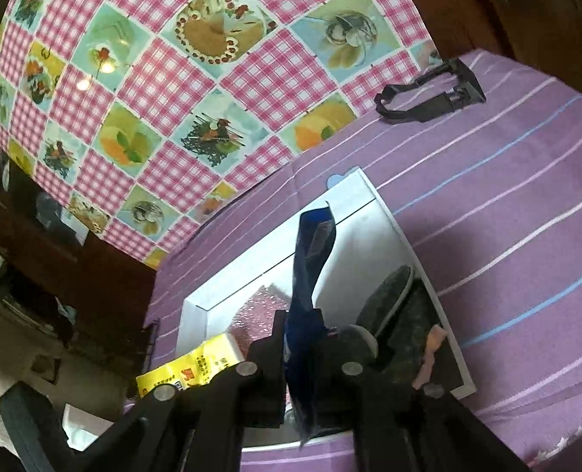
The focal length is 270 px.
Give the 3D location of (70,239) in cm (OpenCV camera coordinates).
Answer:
(-69.2, -0.1, 61.9)

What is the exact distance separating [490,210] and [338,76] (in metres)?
0.28

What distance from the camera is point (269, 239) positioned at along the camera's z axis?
26.9 cm

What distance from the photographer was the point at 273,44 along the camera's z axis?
286 mm

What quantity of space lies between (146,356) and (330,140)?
488mm

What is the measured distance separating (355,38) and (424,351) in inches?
14.67

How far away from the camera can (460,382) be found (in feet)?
0.28

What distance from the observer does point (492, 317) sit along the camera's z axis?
0.387ft

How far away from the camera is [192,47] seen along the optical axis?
274 mm

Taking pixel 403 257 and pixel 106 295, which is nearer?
pixel 403 257

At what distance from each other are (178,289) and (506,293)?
0.50 m

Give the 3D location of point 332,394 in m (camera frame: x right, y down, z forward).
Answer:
(0.012, 0.047, 0.067)

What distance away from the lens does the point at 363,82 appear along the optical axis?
0.33 meters

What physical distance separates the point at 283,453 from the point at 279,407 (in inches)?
5.68

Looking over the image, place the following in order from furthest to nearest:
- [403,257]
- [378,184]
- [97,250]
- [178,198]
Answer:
[97,250], [178,198], [378,184], [403,257]

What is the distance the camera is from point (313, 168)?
36.6cm

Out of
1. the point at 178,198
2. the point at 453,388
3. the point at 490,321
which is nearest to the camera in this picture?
the point at 453,388

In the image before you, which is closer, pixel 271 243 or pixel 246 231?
pixel 271 243

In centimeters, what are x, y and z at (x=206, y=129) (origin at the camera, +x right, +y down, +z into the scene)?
(-13.1, -16.8, 37.7)

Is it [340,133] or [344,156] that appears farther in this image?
[340,133]

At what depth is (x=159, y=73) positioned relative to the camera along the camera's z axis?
0.970 feet

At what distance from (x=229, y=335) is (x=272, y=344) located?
105 millimetres

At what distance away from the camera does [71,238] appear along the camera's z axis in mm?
615
